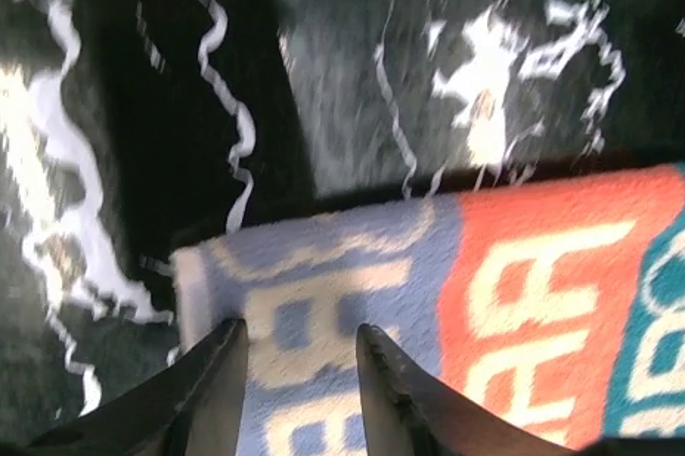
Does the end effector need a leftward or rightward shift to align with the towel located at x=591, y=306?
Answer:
My answer: right.
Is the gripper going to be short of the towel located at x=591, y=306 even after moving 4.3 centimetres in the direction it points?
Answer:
no
